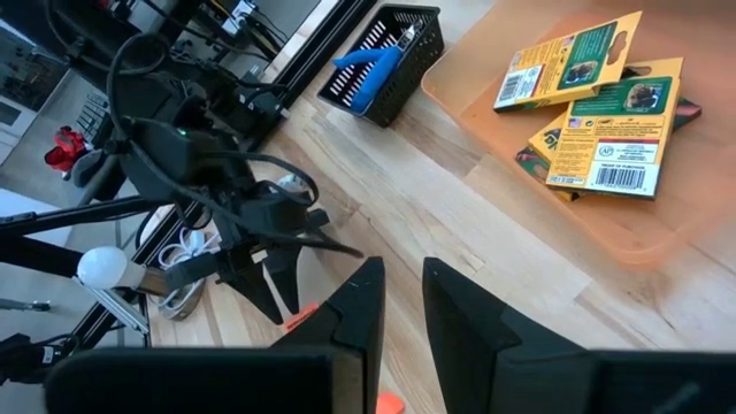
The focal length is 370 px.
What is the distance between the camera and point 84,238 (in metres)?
3.101

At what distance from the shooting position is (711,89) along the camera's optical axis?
0.905 feet

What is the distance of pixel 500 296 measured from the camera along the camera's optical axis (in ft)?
1.005

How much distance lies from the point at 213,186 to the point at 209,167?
21 mm

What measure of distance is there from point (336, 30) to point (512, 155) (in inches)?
16.57

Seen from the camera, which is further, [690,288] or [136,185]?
[136,185]

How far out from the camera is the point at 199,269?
0.348 m

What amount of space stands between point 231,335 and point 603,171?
0.451 metres

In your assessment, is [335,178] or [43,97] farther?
[43,97]

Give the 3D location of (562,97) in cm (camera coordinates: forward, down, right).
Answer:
(31.9, -9.5, 16.8)

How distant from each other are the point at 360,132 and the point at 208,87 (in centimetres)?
24.4

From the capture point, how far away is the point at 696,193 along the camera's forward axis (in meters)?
0.255

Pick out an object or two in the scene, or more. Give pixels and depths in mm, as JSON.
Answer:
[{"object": "crayon boxes", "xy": [598, 120], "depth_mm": 296}]

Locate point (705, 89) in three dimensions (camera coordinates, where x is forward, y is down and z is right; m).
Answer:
(0.278, -0.089, 0.254)

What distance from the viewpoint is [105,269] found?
1.599ft

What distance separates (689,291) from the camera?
238 millimetres

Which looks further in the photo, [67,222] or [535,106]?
[67,222]

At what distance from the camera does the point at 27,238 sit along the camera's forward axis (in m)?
0.550
